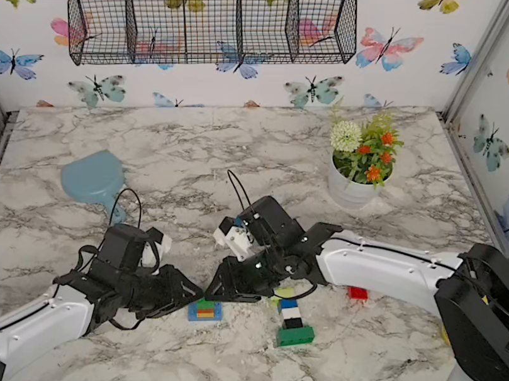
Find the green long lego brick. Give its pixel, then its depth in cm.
(287, 336), 85.8 cm
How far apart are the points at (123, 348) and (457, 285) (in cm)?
59.8
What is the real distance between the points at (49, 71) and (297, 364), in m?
0.868
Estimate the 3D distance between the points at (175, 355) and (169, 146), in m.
0.503
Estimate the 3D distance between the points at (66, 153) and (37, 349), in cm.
68.4
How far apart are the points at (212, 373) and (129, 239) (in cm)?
32.1
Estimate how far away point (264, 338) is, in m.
0.875
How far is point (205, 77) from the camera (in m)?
1.208
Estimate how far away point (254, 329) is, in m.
0.885
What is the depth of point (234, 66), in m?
1.168
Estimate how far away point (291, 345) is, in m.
0.862
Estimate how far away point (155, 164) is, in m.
1.136
